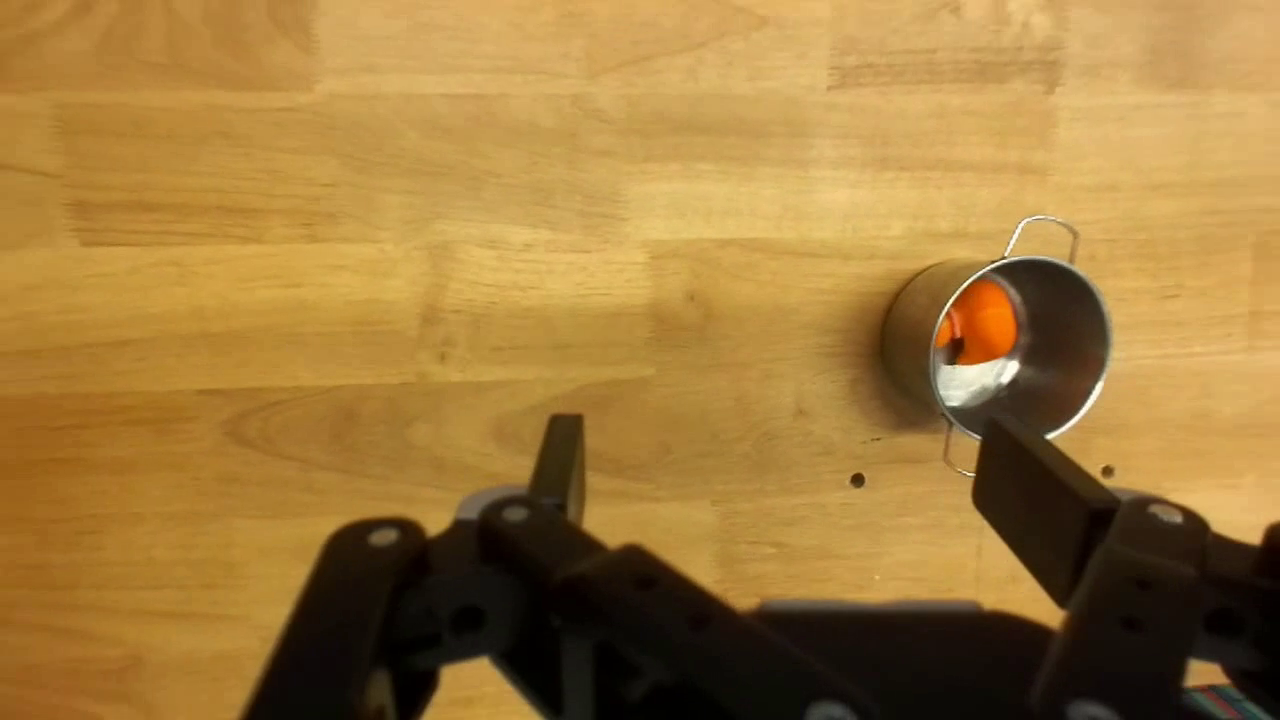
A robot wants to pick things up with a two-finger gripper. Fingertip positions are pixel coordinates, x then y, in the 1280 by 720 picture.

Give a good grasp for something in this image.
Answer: [[957, 386], [1004, 236]]

